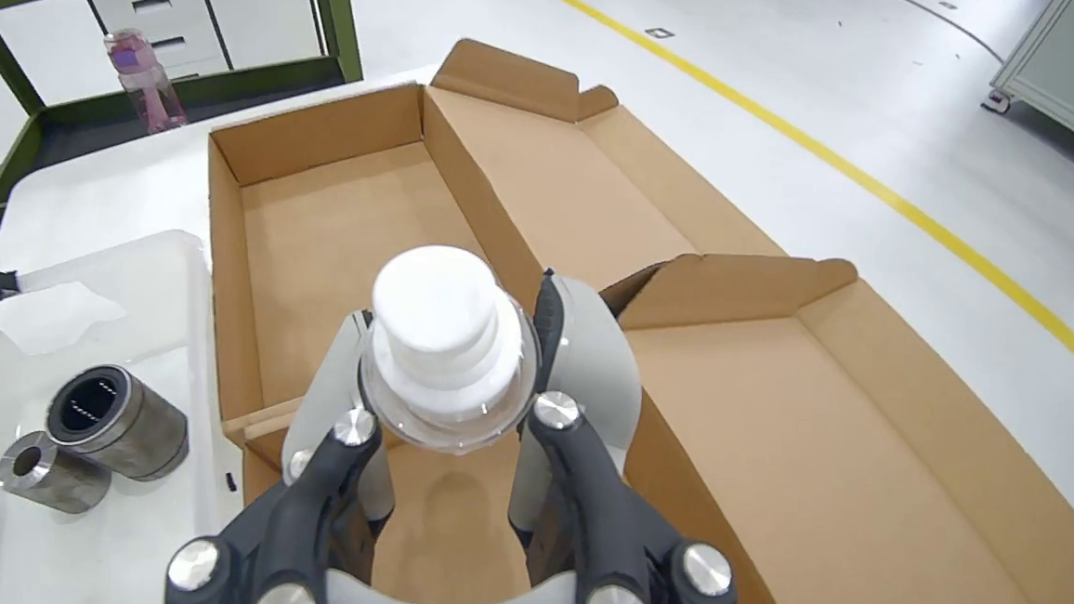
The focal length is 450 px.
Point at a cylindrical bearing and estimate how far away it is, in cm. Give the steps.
Position in the image: (153, 439)
Edges: (102, 464), (140, 382)
Span in pixels = √((140 − 102)² + (464 − 382)²) = 90 px
True span ≈ 5.1 cm
Depth = focal length × true span / span in pixels = 450 × 5.1 / 90 = 25.5 cm
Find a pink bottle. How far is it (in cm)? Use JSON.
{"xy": [140, 74], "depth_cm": 71.0}
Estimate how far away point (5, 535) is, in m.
0.268
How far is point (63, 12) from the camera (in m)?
2.548
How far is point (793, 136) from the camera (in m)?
1.589
